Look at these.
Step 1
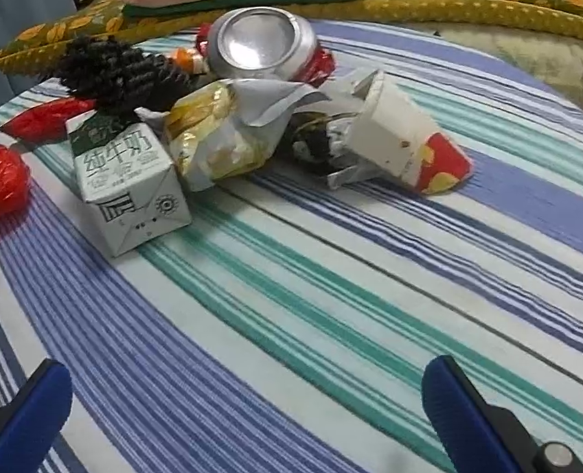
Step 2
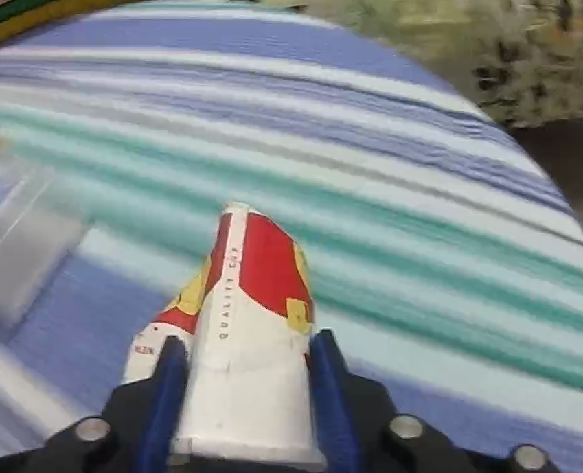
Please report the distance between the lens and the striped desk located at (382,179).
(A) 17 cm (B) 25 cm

(A)

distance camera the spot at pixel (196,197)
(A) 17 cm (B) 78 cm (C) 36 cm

(A)

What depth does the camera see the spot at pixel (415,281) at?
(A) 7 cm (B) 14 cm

(B)

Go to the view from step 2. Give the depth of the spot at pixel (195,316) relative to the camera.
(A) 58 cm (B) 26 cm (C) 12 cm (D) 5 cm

(C)

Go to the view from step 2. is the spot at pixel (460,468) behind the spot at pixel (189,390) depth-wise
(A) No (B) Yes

(A)

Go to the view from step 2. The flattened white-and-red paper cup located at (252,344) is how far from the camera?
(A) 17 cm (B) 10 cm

(B)

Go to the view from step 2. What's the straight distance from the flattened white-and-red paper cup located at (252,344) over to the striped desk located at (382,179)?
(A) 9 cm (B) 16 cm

(A)

